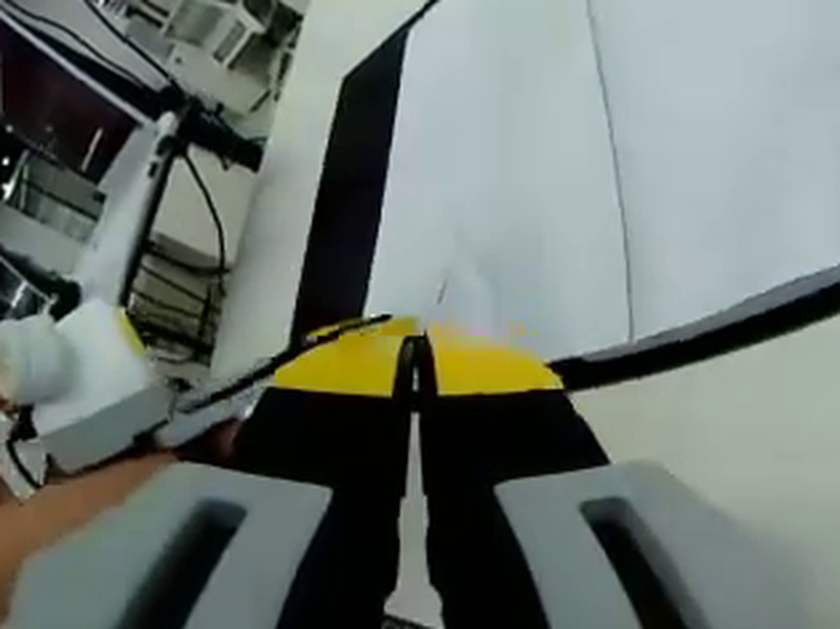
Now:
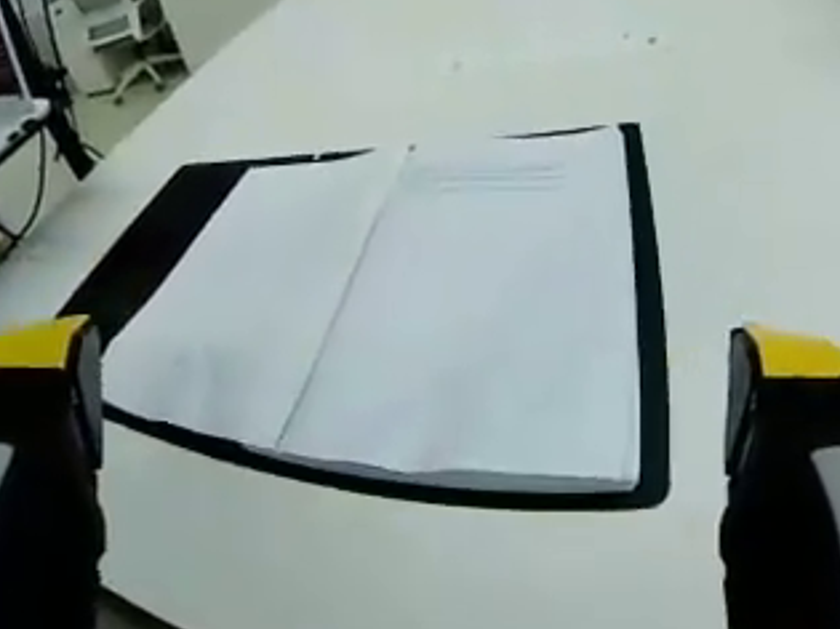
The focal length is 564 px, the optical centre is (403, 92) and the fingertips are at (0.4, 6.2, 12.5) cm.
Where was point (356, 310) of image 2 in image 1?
[626, 78]
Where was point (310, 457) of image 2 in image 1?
[701, 318]
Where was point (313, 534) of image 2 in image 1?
[744, 419]
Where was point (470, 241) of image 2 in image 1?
out of view
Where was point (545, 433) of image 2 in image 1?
out of view
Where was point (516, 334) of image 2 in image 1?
out of view
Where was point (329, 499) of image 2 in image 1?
[755, 359]
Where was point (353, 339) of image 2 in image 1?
[646, 126]
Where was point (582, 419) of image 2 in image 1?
out of view
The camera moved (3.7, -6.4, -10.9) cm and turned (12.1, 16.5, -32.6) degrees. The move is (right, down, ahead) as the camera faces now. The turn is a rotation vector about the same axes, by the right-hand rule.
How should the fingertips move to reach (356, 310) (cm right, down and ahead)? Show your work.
In image 1: (626, 78)
Lens distortion: too large to triangulate
Depth ≈ 34.3 cm
Right of the camera ≈ -3.1 cm
Down from the camera ≈ 14.0 cm
Offset = (right, down, depth) - fingertips = (-3.1, 14.0, 34.3) - (0.4, 6.2, 12.5) = (-3.5, 7.8, 21.8) cm
Between the fingers? no
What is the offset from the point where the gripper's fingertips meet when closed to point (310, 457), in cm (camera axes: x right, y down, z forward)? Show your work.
In image 1: (701, 318)
Lens distortion: too large to triangulate
Depth ≈ 24.8 cm
Right of the camera ≈ -4.9 cm
Down from the camera ≈ 19.1 cm
Offset = (right, down, depth) - fingertips = (-4.9, 19.1, 24.8) - (0.4, 6.2, 12.5) = (-5.3, 12.9, 12.3) cm
Between the fingers? no
